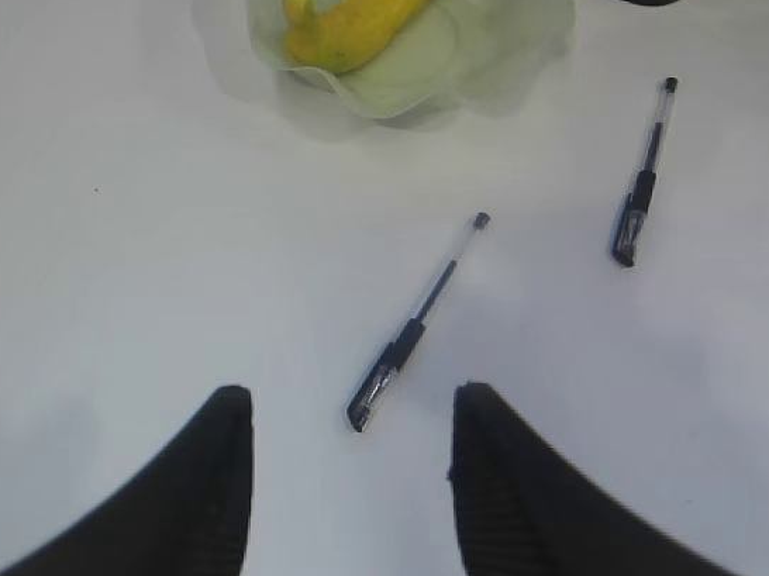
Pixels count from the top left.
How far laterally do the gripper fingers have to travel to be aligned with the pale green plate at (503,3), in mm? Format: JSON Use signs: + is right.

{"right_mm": 106}

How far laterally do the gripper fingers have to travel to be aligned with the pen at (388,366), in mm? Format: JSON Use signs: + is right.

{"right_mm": 21}

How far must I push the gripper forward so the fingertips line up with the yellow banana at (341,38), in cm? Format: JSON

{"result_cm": 33.8}

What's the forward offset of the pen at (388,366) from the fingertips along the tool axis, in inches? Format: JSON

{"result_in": 8.6}

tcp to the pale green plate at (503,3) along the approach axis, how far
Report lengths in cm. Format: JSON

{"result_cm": 40.4}

